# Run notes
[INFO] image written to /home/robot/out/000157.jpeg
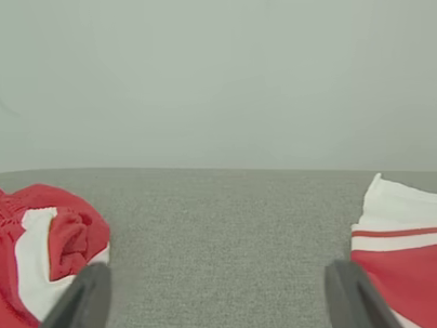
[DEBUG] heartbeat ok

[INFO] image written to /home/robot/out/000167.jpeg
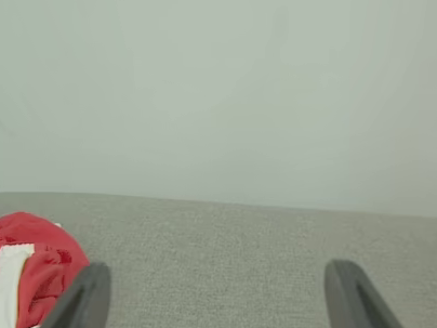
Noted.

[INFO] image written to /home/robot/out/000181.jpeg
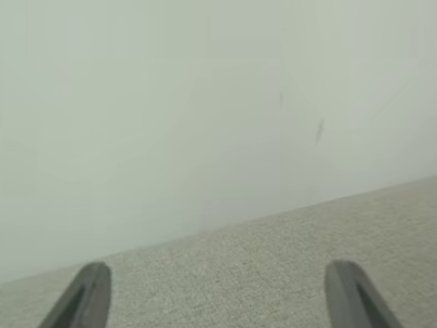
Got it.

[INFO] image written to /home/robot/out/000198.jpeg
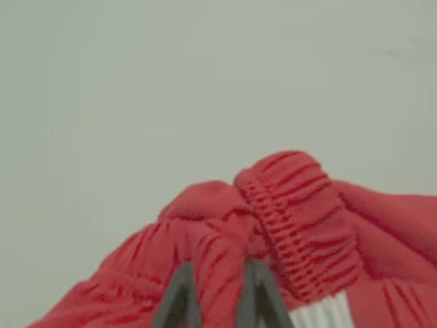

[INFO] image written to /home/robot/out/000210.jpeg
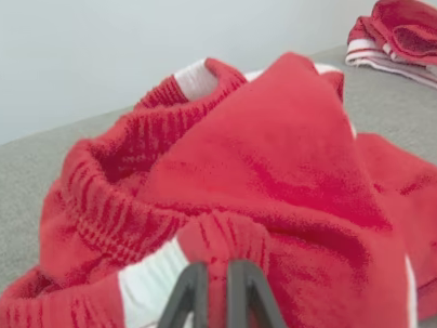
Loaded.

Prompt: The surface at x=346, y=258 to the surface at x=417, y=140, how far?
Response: approx. 20.8 cm

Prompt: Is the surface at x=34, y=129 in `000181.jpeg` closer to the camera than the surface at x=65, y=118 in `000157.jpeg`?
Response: yes

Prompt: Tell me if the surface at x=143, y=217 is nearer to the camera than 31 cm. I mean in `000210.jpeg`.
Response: yes

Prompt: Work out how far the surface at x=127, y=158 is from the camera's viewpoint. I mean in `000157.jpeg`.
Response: approx. 65.5 cm

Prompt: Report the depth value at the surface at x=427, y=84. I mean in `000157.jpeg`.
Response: approx. 60.9 cm

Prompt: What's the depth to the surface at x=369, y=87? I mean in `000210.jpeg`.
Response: approx. 40.4 cm

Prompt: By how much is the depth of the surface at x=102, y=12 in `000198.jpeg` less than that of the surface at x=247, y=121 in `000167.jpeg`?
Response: 15.2 cm

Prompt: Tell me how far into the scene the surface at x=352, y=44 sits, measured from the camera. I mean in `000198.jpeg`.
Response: approx. 55.2 cm

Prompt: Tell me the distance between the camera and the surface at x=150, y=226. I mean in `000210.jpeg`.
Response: approx. 14.4 cm

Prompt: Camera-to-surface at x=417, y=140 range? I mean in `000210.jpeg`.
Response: approx. 32.3 cm

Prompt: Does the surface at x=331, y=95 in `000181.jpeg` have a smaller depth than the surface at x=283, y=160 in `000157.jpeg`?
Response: yes

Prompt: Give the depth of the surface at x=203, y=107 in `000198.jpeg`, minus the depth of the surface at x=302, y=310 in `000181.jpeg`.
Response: 29.2 cm

